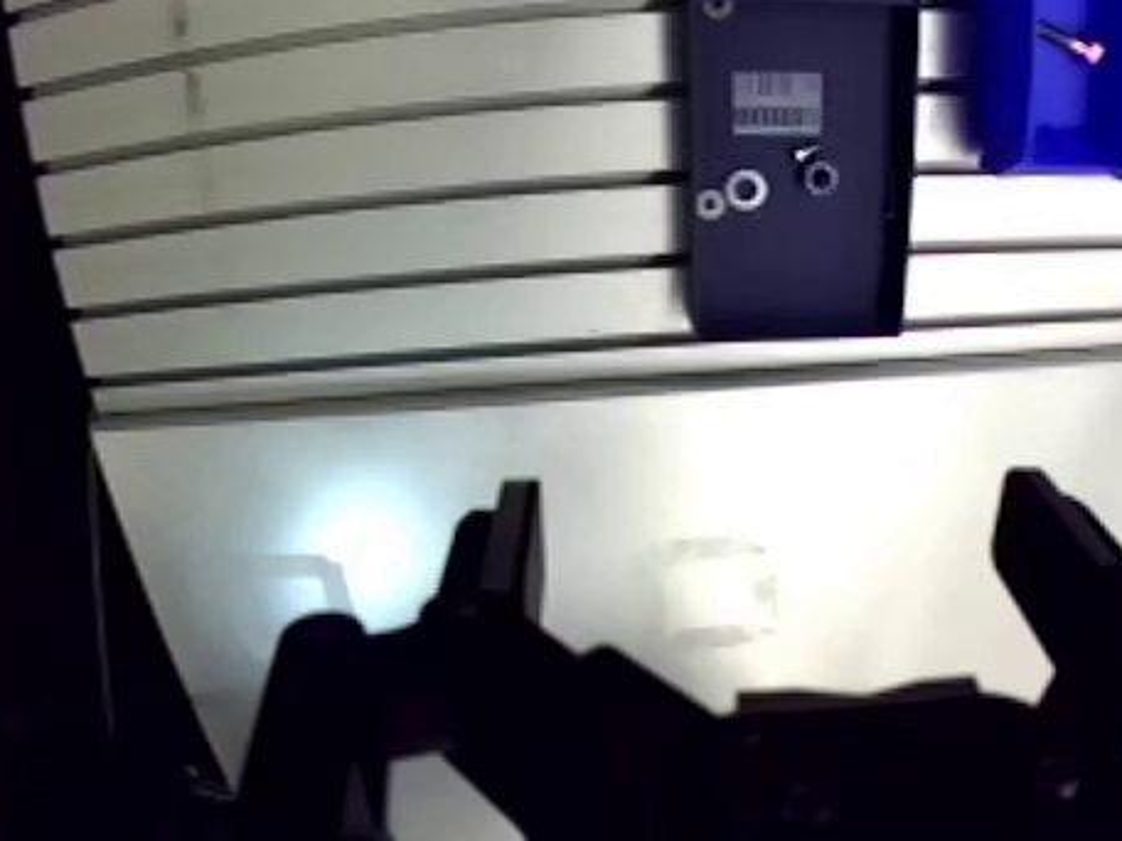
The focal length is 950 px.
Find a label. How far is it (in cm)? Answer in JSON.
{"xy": [781, 97], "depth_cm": 50.3}
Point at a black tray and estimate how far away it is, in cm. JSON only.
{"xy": [800, 281], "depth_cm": 55.2}
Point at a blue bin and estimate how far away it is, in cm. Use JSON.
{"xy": [1093, 134], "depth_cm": 50.9}
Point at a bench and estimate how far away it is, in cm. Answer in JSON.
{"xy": [358, 212], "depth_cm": 53.3}
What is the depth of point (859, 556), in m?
0.633
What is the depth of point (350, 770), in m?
0.094
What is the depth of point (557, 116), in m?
0.513
